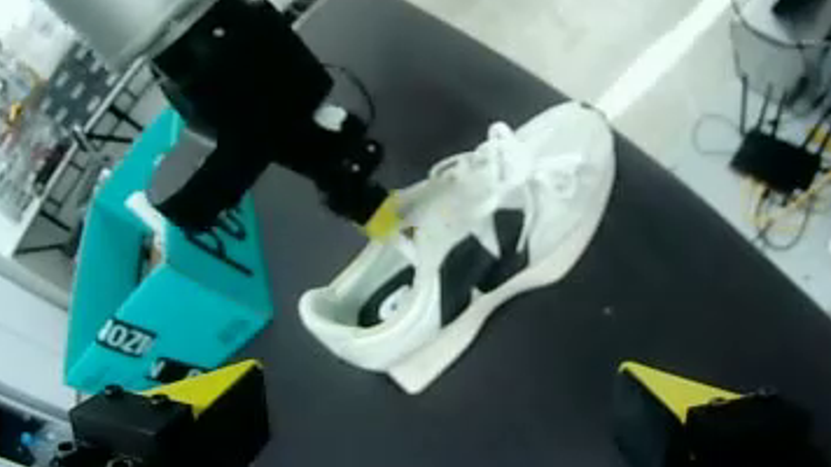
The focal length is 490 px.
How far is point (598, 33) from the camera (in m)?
1.618
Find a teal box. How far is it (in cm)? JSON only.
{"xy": [173, 323], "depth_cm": 48.0}
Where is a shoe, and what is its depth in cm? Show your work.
Pixel: (505, 215)
Opposite edges: (336, 353), (610, 131)
Span in pixels = sqrt((610 - 336)**2 + (353 - 131)**2) = 353 px
Actual span ~ 27.9 cm
Depth = focal length * actual span / span in pixels = 490 * 27.9 / 353 = 38.7 cm
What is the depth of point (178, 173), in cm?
22.2
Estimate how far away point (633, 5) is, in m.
1.604
